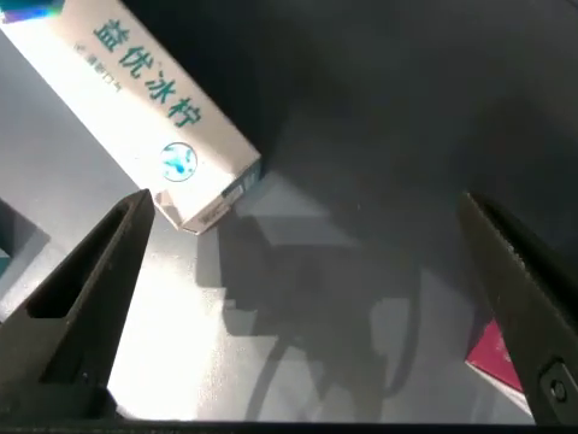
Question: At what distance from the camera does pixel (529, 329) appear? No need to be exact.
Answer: 9 cm

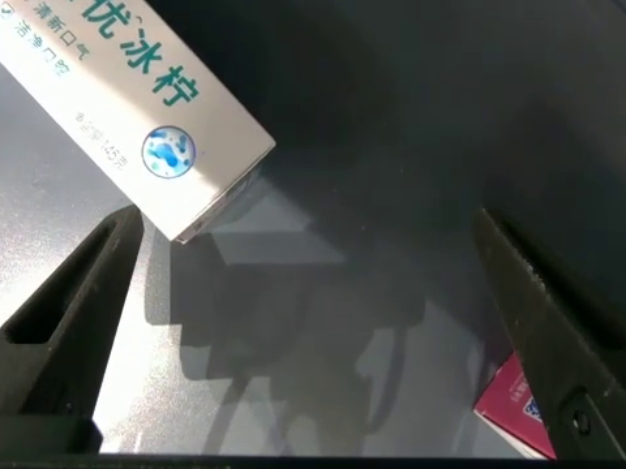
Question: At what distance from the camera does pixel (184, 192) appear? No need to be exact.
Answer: 11 cm

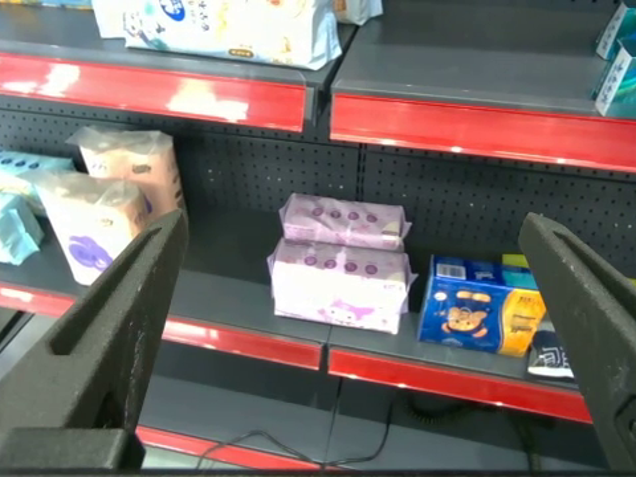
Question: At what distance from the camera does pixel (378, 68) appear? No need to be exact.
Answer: 43 cm

